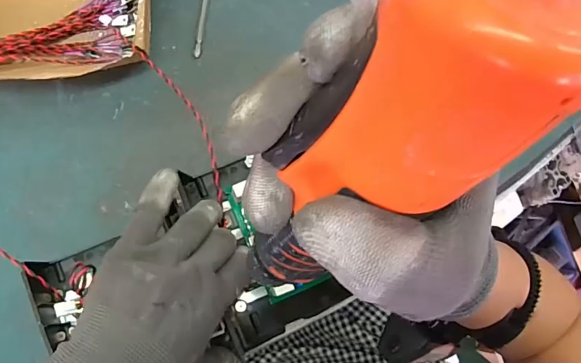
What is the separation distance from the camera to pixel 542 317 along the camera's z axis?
0.248 m

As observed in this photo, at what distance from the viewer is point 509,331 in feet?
0.783

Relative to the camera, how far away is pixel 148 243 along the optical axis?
9.78 inches

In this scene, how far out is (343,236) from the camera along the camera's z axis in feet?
0.377

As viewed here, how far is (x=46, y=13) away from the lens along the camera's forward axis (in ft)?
1.187

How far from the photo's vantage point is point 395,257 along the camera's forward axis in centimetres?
11.1

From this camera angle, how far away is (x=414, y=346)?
252mm
